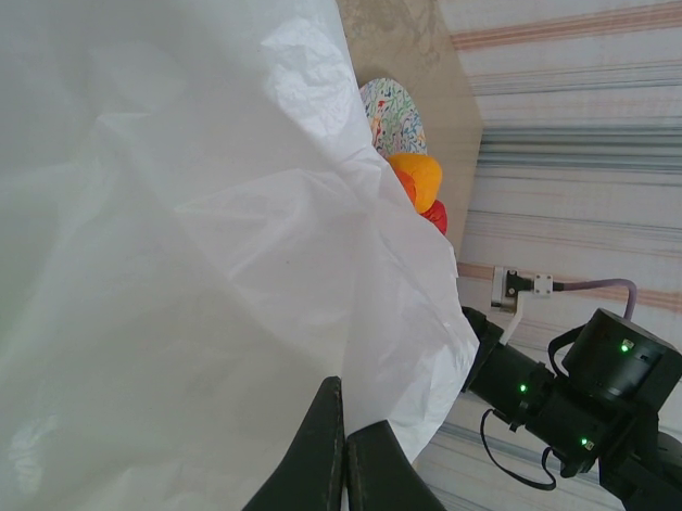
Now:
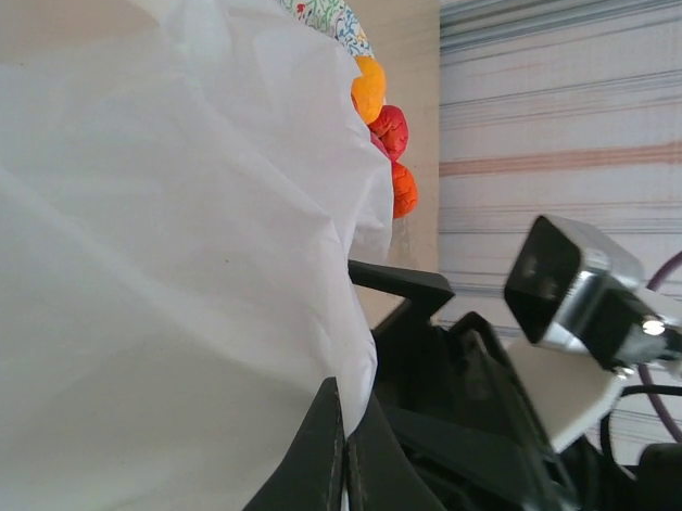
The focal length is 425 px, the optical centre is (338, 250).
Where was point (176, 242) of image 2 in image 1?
[240, 278]
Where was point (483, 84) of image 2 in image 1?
[510, 200]
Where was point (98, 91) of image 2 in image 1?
[215, 133]
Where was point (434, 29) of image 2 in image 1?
[476, 144]
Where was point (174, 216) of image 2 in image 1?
[244, 254]
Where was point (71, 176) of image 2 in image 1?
[173, 198]
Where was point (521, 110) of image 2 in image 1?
[542, 231]
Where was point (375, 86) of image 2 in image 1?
[432, 183]
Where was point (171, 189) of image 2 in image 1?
[248, 230]
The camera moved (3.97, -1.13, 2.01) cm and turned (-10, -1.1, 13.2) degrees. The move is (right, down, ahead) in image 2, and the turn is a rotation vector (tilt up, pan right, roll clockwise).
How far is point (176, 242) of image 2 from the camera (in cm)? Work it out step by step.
In image 1: (240, 278)
Lens distortion: small
Without the rotation = (240, 278) rotated by (10, 1.1, -13.2) degrees = (249, 225)
Disparity in x = 249 - 176 = 73 px
Pixels from centre = 249 - 338 = -89 px
Depth = (focal length * move right - pixels from centre * move ahead) / disparity = (425 * 3.97 - (-89) * 2.01) / 73 = (1687.25 - (-178.89)) / 73 = 1866.14 / 73 = 25.6 cm
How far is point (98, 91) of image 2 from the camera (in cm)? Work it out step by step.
In image 1: (215, 133)
Lens distortion: small
Without the rotation = (215, 133) rotated by (10, 1.1, -13.2) degrees = (183, 83)
Disparity in x = 183 - 98 = 85 px
Pixels from centre = 183 - 338 = -155 px
Depth = (focal length * move right - pixels from centre * move ahead) / disparity = (425 * 3.97 - (-155) * 2.01) / 85 = (1687.25 - (-311.55)) / 85 = 1998.8 / 85 = 23.5 cm
